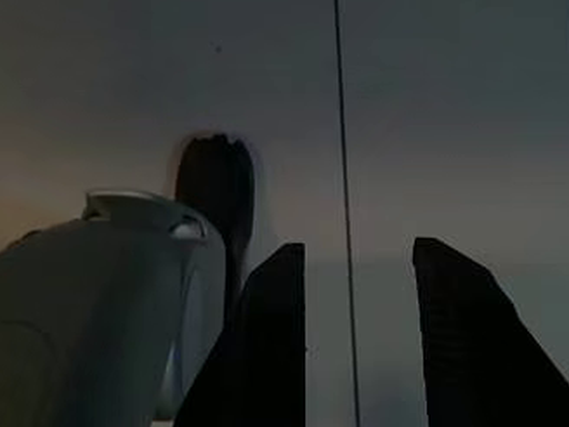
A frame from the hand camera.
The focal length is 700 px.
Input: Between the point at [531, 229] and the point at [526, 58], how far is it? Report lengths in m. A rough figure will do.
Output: Best guess: 0.15 m.
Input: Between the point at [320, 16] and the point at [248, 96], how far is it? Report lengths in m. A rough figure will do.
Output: Best guess: 0.09 m.
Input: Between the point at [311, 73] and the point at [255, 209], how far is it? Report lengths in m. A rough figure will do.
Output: Best guess: 0.13 m.
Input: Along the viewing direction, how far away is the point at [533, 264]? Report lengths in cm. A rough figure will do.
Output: The point at [533, 264] sits about 64 cm away.
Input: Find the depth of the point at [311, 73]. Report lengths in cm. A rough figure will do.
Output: I'd say 62 cm.
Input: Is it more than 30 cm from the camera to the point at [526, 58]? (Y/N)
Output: Y
